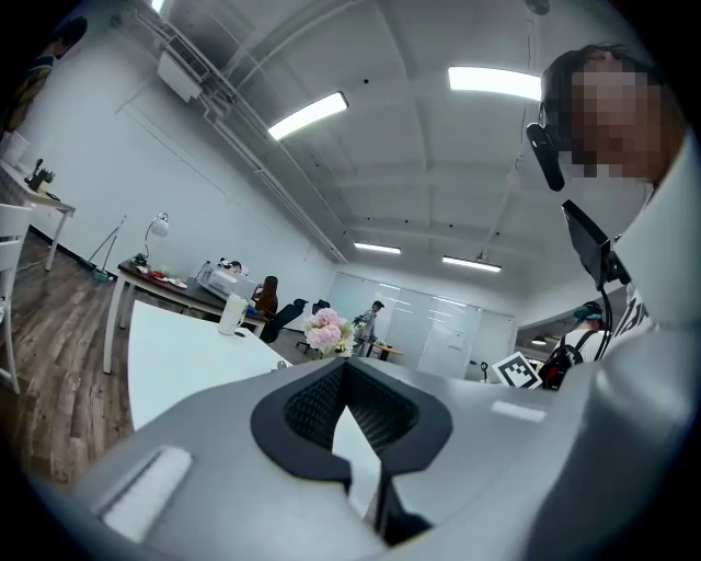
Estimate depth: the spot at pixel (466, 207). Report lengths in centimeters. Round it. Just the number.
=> 287
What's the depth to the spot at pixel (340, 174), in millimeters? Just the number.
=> 3409
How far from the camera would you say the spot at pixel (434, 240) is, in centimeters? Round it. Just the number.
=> 419
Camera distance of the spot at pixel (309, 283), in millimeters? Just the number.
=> 4977
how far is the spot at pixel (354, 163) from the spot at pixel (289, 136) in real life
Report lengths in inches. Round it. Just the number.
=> 58
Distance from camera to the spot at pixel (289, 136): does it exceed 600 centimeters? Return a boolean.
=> false
